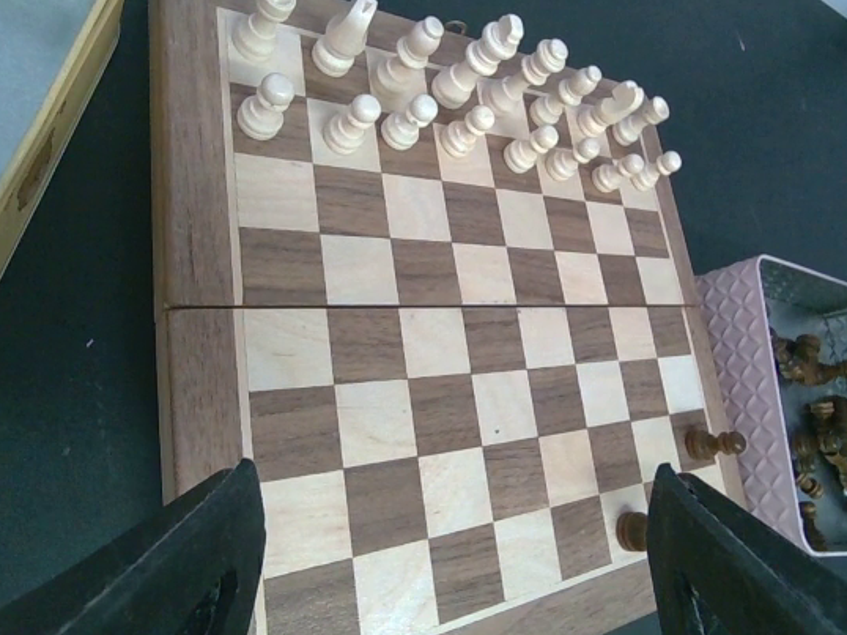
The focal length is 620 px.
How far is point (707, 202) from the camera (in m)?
0.446
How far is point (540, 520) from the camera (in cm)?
25.8
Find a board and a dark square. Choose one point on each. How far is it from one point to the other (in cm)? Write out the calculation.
Board: pixel (449, 350), depth ~ 25.5 cm
Dark square: pixel (383, 490), depth ~ 22.3 cm
Offset across the image ~ 5.3 cm
Depth offset = 25.5 - 22.3 = 3.2 cm
Total distance = sqrt(offset across the image**2 + depth offset**2) = sqrt(5.3**2 + 3.2**2) = 6.2 cm
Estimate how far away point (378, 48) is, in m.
0.278
